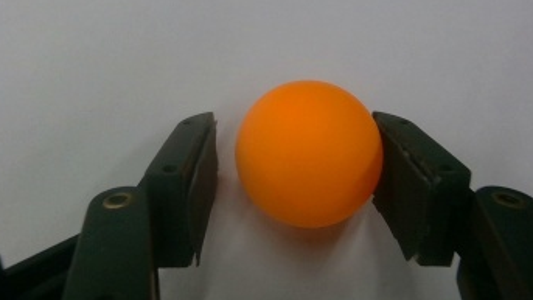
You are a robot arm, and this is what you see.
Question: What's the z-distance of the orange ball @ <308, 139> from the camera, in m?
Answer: Roughly 0.071 m

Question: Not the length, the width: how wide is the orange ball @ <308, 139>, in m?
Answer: Roughly 0.033 m

